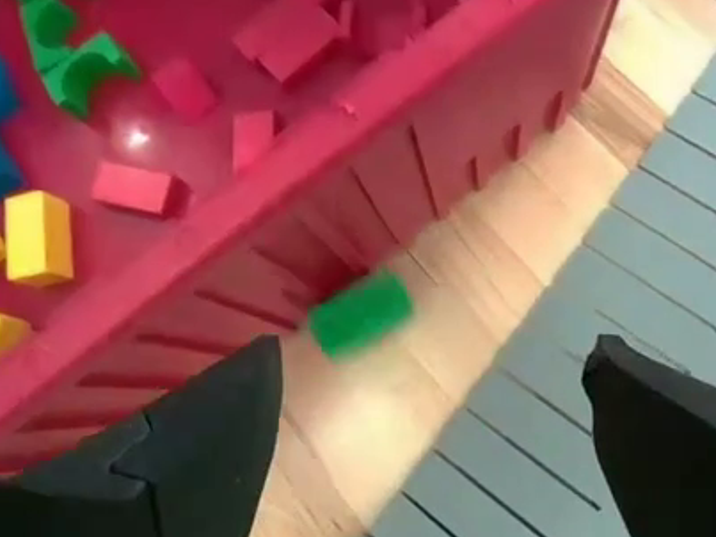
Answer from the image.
Between the point at (166, 457) and the point at (32, 146), the lens is nearest to the point at (166, 457).
The z-distance from the camera to the point at (166, 171) is 43.6 cm.
Between the point at (166, 457) and the point at (166, 171), the distance is 40.0 cm.
The distance between the lens and the point at (109, 159) is 45.2 cm.
As for the point at (39, 352) and the point at (455, 306), the farther away is the point at (455, 306).
